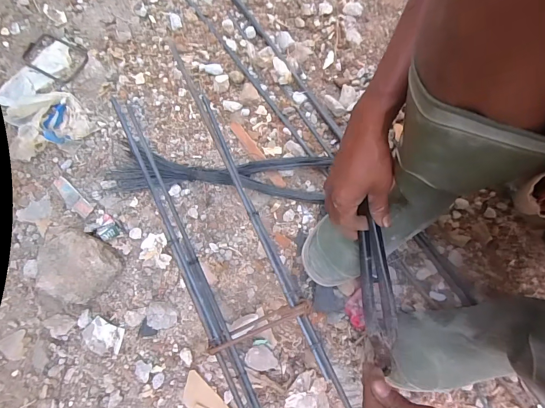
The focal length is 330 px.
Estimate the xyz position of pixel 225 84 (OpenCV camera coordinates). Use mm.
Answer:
(-82, -211, 590)

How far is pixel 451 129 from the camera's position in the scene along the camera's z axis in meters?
0.26

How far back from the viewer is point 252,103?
1.918 feet

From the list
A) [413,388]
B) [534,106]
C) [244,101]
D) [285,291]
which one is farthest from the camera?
[244,101]

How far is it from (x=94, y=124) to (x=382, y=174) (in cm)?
48.8

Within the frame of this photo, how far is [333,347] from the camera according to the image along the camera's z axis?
19.92 inches

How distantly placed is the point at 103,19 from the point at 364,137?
0.56 meters

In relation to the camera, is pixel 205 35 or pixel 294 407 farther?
pixel 205 35

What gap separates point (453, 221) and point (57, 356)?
64.8 centimetres

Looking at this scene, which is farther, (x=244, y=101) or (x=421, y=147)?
(x=244, y=101)

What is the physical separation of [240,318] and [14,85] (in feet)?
1.83

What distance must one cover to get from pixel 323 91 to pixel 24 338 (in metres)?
0.63

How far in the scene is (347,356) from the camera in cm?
50.4

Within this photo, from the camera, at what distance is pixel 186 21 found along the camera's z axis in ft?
2.04

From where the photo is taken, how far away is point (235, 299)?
1.709 ft

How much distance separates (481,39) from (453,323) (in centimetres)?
39.1

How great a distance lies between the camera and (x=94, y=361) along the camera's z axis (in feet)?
1.63

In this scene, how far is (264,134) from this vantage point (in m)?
0.58

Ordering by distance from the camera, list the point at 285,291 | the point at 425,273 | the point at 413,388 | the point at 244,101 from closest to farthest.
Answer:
the point at 285,291 < the point at 413,388 < the point at 425,273 < the point at 244,101

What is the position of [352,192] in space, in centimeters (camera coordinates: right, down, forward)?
(9.1, -1.3, 38.3)

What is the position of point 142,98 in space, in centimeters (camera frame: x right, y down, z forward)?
(-22.9, -18.8, 59.3)

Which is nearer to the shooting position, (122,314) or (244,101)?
(122,314)

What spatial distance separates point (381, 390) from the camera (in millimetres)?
335
